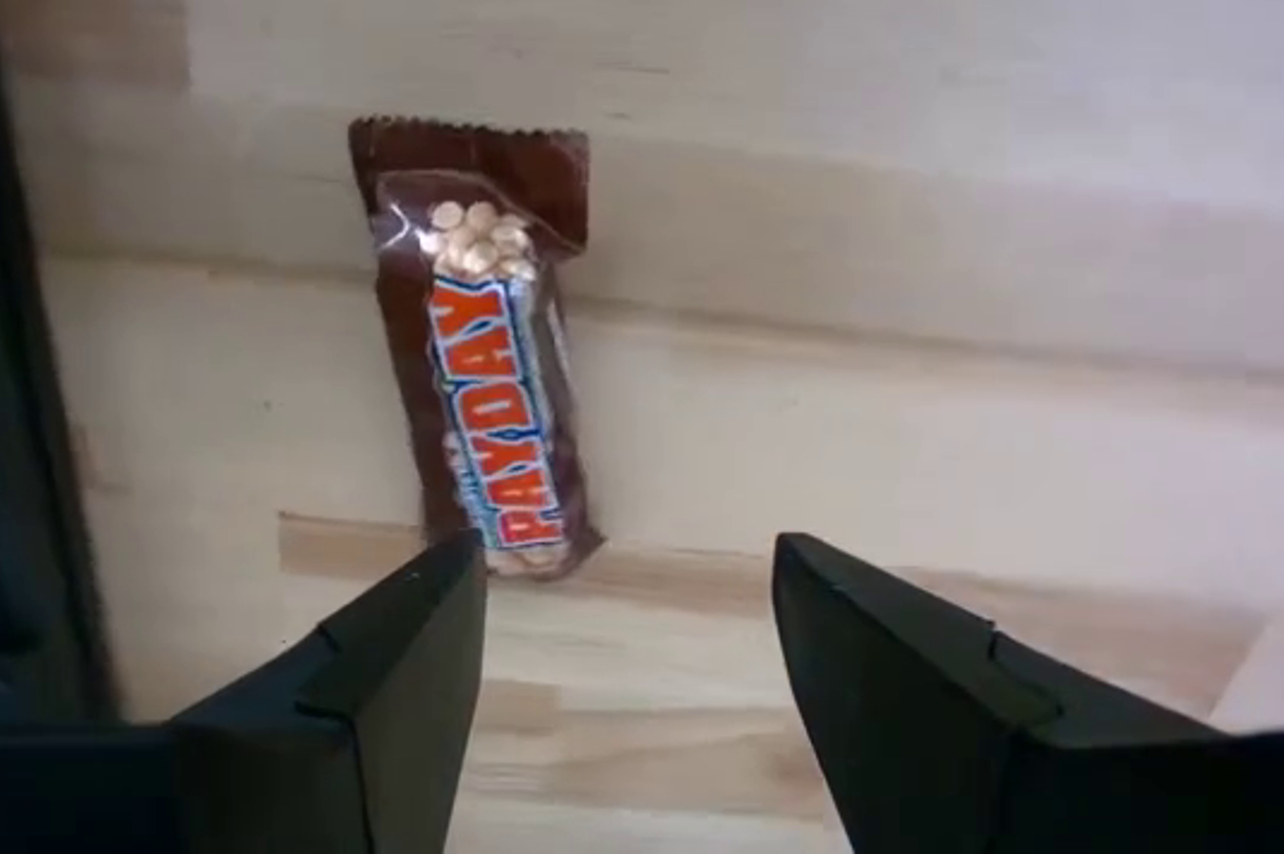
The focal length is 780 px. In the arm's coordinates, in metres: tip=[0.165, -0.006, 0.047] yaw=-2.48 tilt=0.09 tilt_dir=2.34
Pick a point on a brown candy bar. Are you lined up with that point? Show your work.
Brown candy bar: pixel (488, 351)
Where the gripper would land: (607, 395)
Error right in the picture ≈ -0.022 m
Error up in the picture ≈ 0.019 m
Picture right, in the arm's axes = (cos(yaw), sin(yaw)) = (cos(-2.48), sin(-2.48)) = (-0.789, -0.614)
Picture up, in the arm's axes = (-sin(yaw), cos(yaw)) = (0.614, -0.789)
Move = error right × picture right + error up × picture up = -0.022 × (-0.789, -0.614) + 0.019 × (0.614, -0.789) = (0.029, -0.001) m
Target = tip + move = (0.165, -0.006) + (0.029, -0.001) = (0.194, -0.007) m
Distance to move = √(0.029² + (-0.001)²) = 0.029 m
Lined up (within 0.02 m)? 0.029 ≥ 0.02, so no
